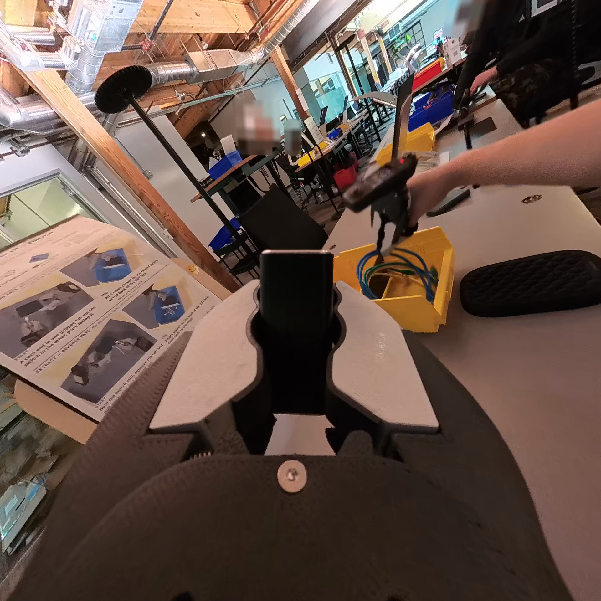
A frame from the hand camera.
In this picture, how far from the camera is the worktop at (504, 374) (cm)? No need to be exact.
approximately 35 centimetres
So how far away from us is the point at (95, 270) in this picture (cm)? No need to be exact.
approximately 45 centimetres
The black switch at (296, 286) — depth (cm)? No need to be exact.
approximately 9 centimetres
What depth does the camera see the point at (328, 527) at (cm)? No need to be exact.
approximately 4 centimetres
